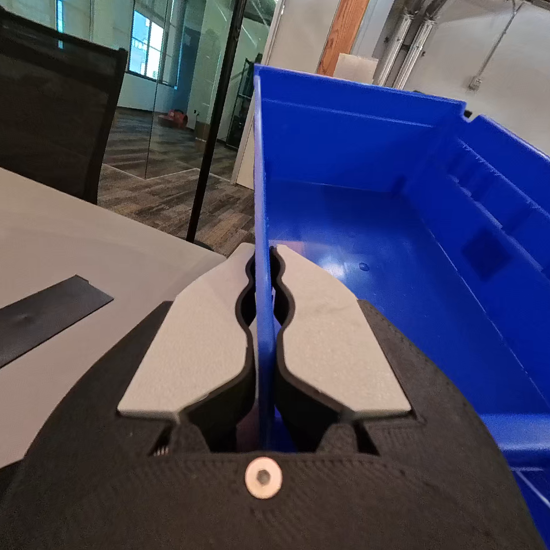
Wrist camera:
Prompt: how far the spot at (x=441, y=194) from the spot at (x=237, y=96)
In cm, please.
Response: Approximately 525.5 cm

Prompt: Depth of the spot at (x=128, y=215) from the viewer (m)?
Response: Approximately 2.174 m

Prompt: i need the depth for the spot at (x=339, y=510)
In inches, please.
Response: Approximately 1.8 in

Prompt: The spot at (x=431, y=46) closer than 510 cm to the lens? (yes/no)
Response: Yes

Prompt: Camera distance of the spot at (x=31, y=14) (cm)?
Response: Approximately 409.3 cm

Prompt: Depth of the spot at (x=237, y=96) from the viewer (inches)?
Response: Approximately 184.4 in

